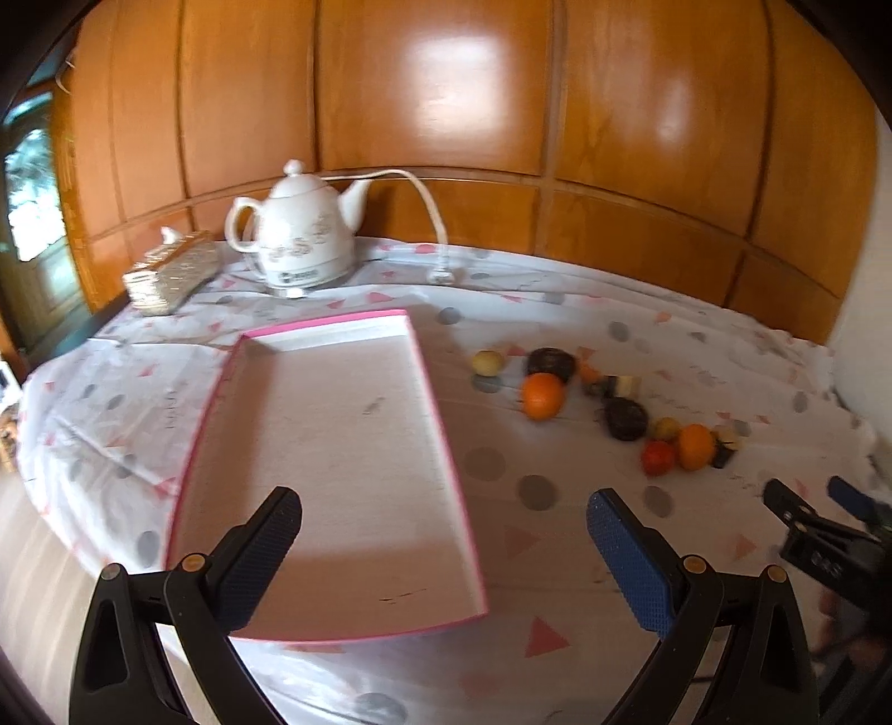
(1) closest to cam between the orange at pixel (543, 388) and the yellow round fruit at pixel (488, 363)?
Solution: the orange
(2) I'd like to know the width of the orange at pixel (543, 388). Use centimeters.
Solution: 3.5 cm
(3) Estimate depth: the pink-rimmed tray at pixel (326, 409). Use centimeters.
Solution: 27.7 cm
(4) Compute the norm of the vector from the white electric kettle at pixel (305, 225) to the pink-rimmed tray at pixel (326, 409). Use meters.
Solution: 0.276 m
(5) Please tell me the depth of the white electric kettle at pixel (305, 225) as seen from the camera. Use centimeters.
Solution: 39.3 cm
